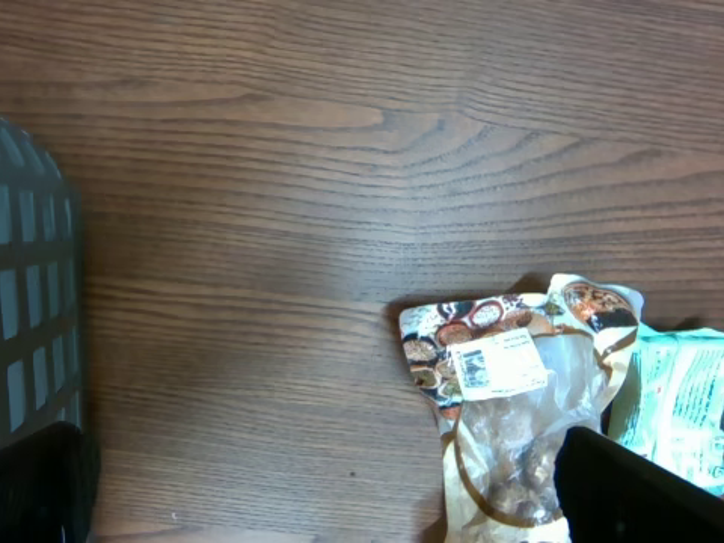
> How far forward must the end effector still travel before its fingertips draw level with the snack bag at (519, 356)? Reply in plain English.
The snack bag at (519, 356) lies ahead of the gripper tips, along the gripper axis, by 16.6 cm.
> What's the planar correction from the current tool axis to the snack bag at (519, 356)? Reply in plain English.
Aligning the claw with the snack bag at (519, 356) in the gripper frame takes 11.5 cm right and 9.8 cm down.
